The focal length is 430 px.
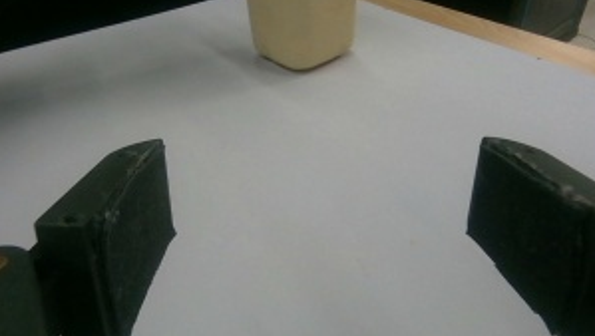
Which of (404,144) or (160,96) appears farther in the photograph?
(160,96)

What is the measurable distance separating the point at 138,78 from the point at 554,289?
1.383 ft

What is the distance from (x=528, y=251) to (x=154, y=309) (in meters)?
0.182

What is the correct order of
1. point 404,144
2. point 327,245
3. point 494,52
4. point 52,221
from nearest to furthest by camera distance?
point 52,221 → point 327,245 → point 404,144 → point 494,52

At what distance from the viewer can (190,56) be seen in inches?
18.21

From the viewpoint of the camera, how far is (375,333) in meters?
0.195

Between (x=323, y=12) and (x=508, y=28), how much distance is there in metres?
0.264

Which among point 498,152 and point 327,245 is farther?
point 327,245

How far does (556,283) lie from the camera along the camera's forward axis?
0.078 m

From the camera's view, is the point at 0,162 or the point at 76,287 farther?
the point at 0,162

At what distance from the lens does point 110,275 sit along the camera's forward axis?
7.2 cm

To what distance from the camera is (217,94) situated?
1.285 feet

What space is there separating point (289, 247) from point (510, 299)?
0.113 m

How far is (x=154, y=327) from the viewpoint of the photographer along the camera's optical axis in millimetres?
205

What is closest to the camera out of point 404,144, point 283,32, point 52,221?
point 52,221

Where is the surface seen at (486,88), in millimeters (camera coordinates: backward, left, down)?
(-371, -160, -67)

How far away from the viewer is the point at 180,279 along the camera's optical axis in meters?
0.227

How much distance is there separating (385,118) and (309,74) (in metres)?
0.103

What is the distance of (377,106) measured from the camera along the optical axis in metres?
0.358

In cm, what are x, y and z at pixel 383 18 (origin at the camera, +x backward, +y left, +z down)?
(-51.7, -10.1, -17.6)

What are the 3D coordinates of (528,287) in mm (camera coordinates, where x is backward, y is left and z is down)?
(-86, -46, 24)

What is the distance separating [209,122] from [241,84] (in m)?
0.068

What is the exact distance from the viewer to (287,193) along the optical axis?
0.277 meters
